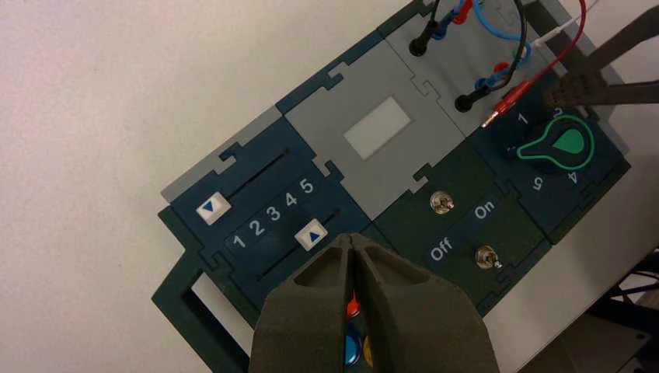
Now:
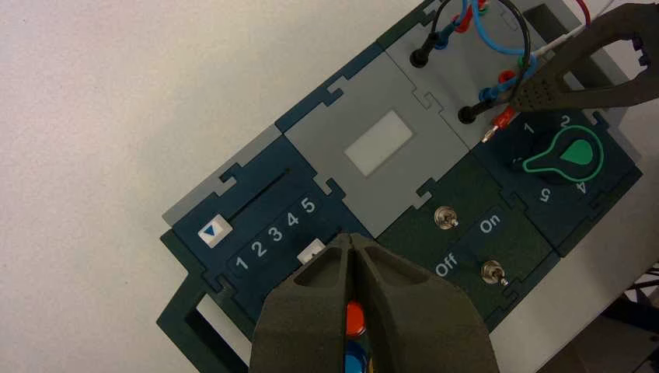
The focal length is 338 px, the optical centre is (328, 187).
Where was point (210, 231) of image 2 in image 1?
[208, 208]
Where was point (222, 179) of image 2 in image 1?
[222, 158]
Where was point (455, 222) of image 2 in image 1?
[451, 206]
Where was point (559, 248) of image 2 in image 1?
[550, 236]
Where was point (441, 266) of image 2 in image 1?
[436, 250]
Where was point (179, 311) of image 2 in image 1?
[175, 288]
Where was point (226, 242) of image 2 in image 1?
[224, 220]
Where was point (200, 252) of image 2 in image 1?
[197, 228]
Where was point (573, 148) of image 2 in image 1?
[565, 137]
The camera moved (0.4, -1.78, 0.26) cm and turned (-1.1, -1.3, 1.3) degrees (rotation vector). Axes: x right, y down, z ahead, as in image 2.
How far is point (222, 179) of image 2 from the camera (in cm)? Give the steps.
Same point in image 1: (222, 158)
Lens distortion: small
With the camera's turn undone = (222, 158) rotated by (1.1, 1.3, -1.3) degrees = (229, 154)
Disparity in y = 154 - 179 = -25 px
Pixels from centre = 154 - 187 = -33 px
Depth = (focal length · move down - pixels from centre · move ahead) / disparity = (338 · (-1.78) - (-33) · 0.26) / (-25) = (-601.64 - (-8.58)) / (-25) = -593.06 / (-25) = 23.7 cm
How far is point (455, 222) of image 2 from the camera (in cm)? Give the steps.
Same point in image 1: (451, 206)
Lens distortion: small
With the camera's turn undone = (451, 206) rotated by (1.1, 1.3, -1.3) degrees = (460, 197)
Disparity in y = 197 - 222 = -25 px
Pixels from centre = 197 - 187 = 10 px
Depth = (focal length · move down - pixels from centre · move ahead) / disparity = (338 · (-1.78) - 10 · 0.26) / (-25) = (-601.64 - 2.6) / (-25) = -604.24 / (-25) = 24.2 cm
